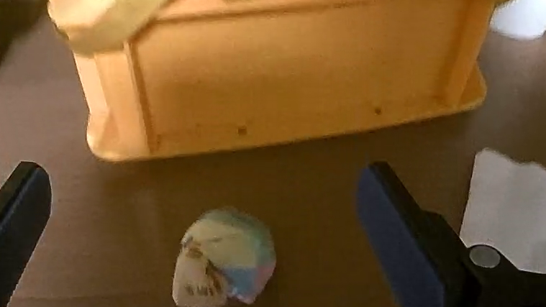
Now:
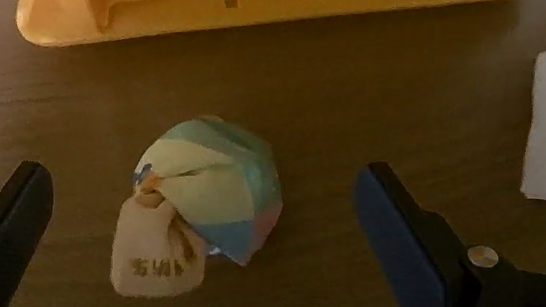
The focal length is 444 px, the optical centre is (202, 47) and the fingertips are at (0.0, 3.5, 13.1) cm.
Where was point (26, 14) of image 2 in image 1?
[97, 138]
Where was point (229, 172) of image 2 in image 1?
[241, 240]
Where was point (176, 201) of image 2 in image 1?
[209, 255]
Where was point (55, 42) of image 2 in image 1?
[117, 157]
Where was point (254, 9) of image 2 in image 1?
[259, 136]
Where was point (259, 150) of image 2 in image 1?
[260, 229]
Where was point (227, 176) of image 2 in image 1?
[240, 241]
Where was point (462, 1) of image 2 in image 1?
[414, 119]
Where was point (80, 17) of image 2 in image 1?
[137, 141]
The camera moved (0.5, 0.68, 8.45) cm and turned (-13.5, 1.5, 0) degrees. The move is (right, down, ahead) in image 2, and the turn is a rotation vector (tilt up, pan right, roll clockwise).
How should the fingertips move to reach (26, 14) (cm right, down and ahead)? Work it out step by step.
Match in image 1: (97, 138)
Lens distortion: small
Without the rotation = (97, 138) rotated by (13.5, -1.5, 0) degrees = (87, 32)
Parallax in x = 87 - 26 = 61 px
Pixels from centre = 87 - 202 = -115 px
Depth = (focal length * move right - pixels from centre * move ahead) / parallax = (444 * 0.5 - (-115) * 8.45) / 61 = (222 - (-971.75)) / 61 = 1193.75 / 61 = 19.6 cm
Right of the camera ~ -8.2 cm
Down from the camera ~ -1.5 cm
Offset = (right, down, depth) - fingertips = (-8.2, -1.5, 19.6) - (0.0, 3.5, 13.1) = (-8.2, -5.0, 6.5) cm
If I closed now, would that point be between the fingertips? no
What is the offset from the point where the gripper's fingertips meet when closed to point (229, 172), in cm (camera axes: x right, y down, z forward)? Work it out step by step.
Match in image 1: (241, 240)
Lens distortion: too large to triangulate
Depth by eye ~ 12.0 cm
Right of the camera = (x - centre x) * depth / focal length = (229 - 202) * 12.0 / 444 = 0.7 cm
Down from the camera = (y - centre y) * depth / focal length = (172 - 47) * 12.0 / 444 = 3.4 cm
Offset = (right, down, depth) - fingertips = (0.7, 3.4, 12.0) - (0.0, 3.5, 13.1) = (0.7, -0.1, -1.1) cm
If I closed now, would that point be between the fingertips? yes
